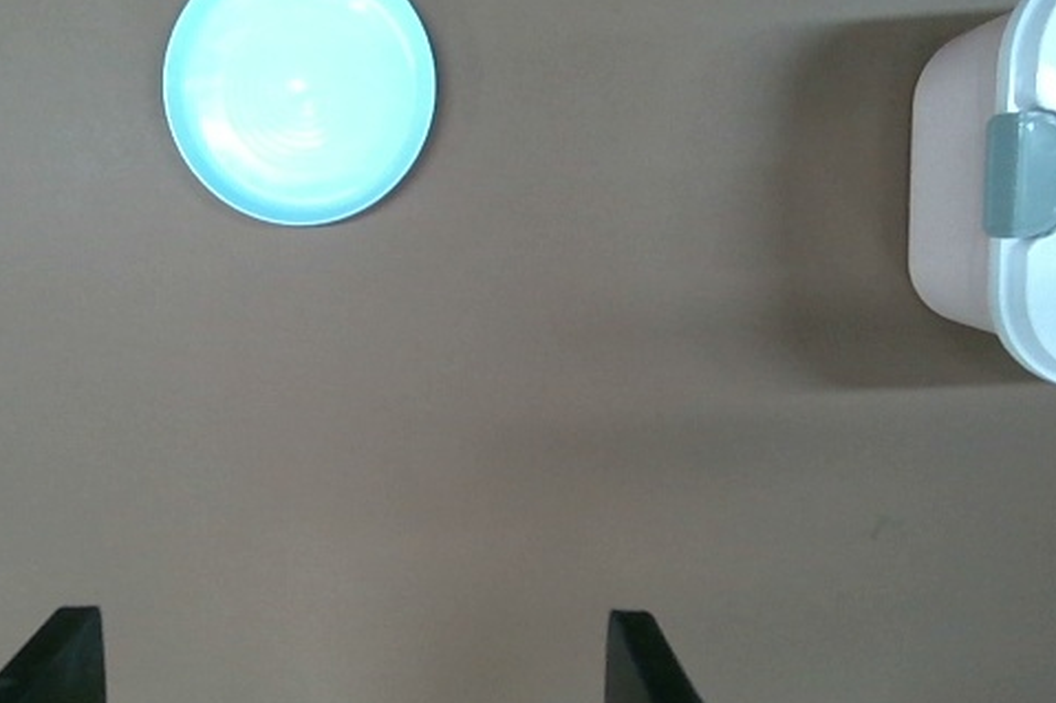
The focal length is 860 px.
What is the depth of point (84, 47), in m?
0.592
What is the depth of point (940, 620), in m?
0.641
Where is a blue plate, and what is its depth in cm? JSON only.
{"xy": [300, 62], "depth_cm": 58.5}
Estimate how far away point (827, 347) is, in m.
0.612
